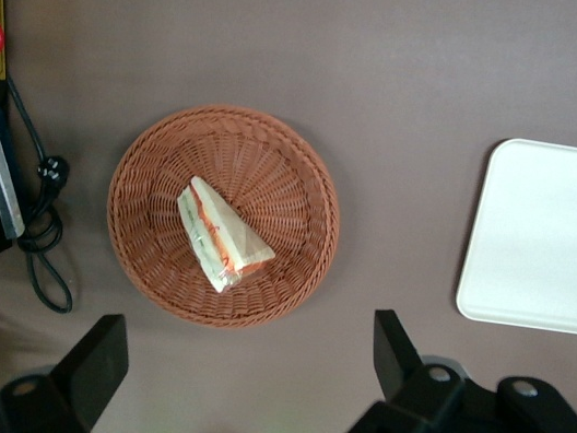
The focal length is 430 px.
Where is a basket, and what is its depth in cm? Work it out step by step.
Pixel: (151, 171)
Opposite edges: (107, 216), (339, 216)
Size in pixels = 339 - 107 = 232 px
Real size ~ 29.1 cm
Depth = focal length * real size / size in pixels = 430 * 29.1 / 232 = 53.9 cm
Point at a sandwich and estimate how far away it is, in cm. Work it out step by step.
Pixel: (221, 235)
Opposite edges: (191, 246), (237, 214)
Size in pixels = sqrt((237 - 191)**2 + (246 - 214)**2) = 56 px
Real size ~ 6.9 cm
Depth = focal length * real size / size in pixels = 430 * 6.9 / 56 = 53.0 cm
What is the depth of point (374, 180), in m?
0.577
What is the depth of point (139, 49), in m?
0.542
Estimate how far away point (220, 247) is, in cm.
48.5
